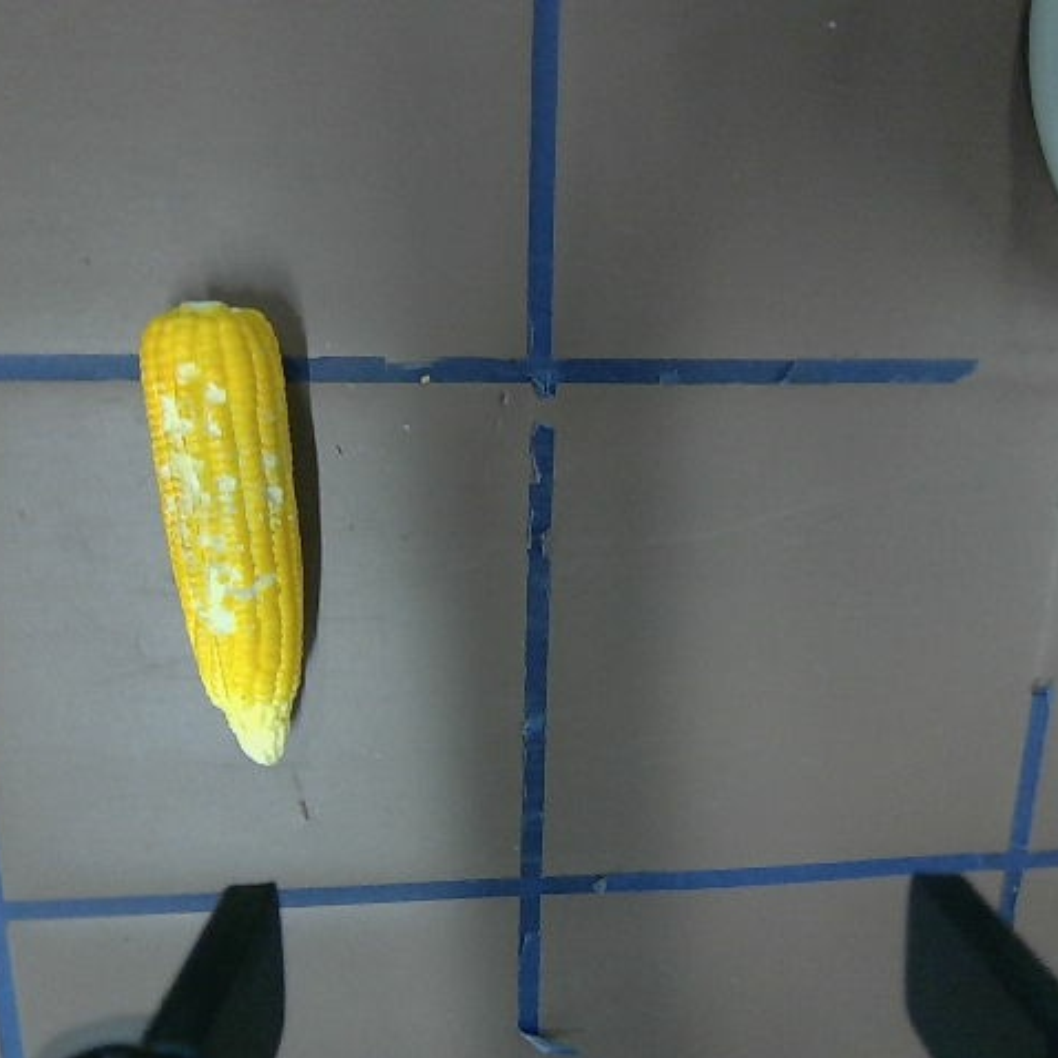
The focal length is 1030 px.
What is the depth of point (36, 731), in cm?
43.4
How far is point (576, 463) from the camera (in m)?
0.426
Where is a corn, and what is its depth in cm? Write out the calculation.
Position in the image: (224, 521)
Opposite edges: (167, 541), (299, 526)
Size in the image = √((299 − 167)² + (541 − 526)²) = 133 px
True size ≈ 4.8 cm
Depth = focal length × true size / size in the image = 1030 × 4.8 / 133 = 37.2 cm
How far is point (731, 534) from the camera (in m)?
0.441
